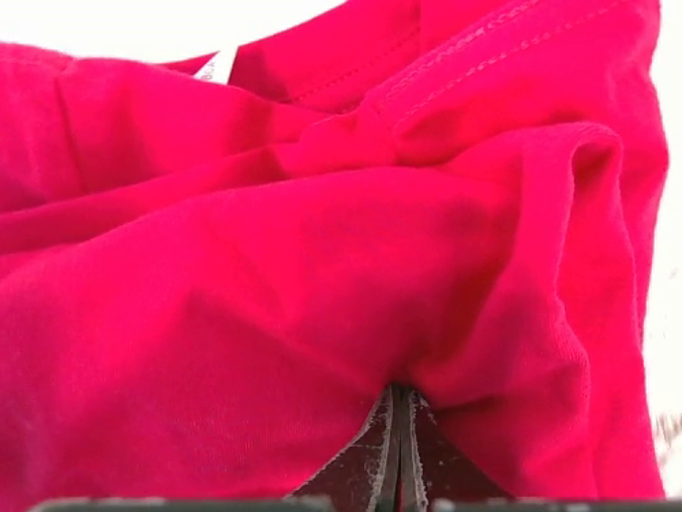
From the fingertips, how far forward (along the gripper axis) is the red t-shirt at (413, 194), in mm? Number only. 23
